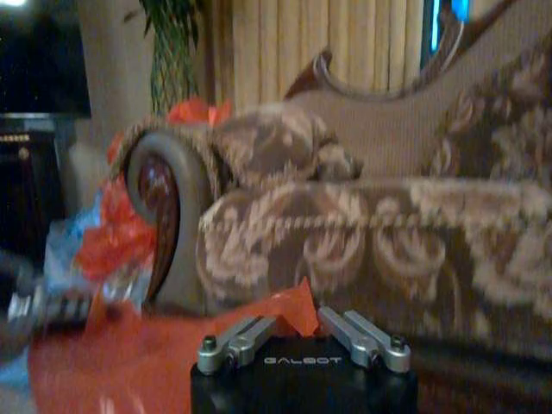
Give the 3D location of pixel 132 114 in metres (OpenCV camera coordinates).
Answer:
(-1.173, -0.589, 2.228)

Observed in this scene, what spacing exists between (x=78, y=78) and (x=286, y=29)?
1.524 meters

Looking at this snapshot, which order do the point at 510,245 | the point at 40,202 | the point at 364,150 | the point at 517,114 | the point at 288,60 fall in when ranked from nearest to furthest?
the point at 510,245 → the point at 517,114 → the point at 364,150 → the point at 40,202 → the point at 288,60

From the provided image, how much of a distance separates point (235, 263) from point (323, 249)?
230 mm

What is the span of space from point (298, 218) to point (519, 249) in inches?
16.29

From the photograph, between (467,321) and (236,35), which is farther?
(236,35)

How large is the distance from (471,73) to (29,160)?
2.416 metres

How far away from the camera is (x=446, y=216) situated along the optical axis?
54.1cm

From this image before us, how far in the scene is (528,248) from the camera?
48.3 cm

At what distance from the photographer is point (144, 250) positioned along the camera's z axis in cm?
104.2

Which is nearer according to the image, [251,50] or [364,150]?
[364,150]

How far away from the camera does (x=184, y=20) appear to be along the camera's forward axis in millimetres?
1799

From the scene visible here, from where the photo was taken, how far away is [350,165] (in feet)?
4.131

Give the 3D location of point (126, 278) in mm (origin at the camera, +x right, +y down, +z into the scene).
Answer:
(-563, 182, 1028)

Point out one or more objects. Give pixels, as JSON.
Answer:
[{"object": "garbage bag", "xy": [297, 303]}]

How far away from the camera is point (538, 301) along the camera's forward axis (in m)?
0.473

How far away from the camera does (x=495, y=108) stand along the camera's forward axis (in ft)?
3.242

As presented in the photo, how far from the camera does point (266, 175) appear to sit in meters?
0.803
